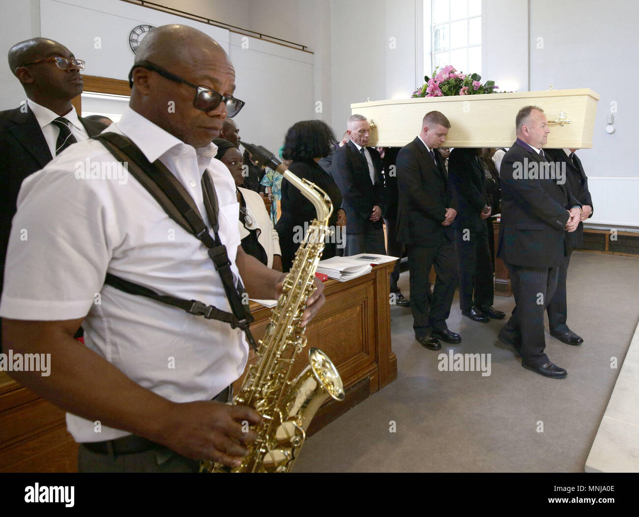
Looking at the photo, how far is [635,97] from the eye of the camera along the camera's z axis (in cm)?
701

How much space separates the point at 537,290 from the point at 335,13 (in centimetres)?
901

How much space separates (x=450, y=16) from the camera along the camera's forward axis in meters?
9.26

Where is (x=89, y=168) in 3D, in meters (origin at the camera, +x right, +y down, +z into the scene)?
(-0.38, -0.15, 0.83)

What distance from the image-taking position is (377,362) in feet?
10.4

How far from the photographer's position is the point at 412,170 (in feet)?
12.2

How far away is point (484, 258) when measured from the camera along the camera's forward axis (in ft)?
14.9

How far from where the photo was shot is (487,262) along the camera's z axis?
4.53 metres

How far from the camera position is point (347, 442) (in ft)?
8.43

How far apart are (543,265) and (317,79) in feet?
27.8

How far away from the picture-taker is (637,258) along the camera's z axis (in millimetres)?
6770

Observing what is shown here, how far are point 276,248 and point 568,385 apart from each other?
2025 mm

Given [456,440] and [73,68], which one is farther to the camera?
[456,440]

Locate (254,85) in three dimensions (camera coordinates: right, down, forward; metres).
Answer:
(-1.23, -3.25, 9.41)

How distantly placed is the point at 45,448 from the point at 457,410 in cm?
213

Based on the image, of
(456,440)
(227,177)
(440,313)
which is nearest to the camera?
(227,177)

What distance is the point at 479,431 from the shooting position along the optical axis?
2.65 m

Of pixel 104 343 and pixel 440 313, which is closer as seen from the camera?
pixel 104 343

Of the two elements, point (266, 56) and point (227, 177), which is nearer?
point (227, 177)

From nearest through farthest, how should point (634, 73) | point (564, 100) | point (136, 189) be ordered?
point (136, 189)
point (564, 100)
point (634, 73)

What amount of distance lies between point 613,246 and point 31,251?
7.93 m

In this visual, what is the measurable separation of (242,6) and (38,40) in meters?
10.5

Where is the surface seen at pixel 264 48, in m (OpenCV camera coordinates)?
(-1.05, -4.00, 9.52)
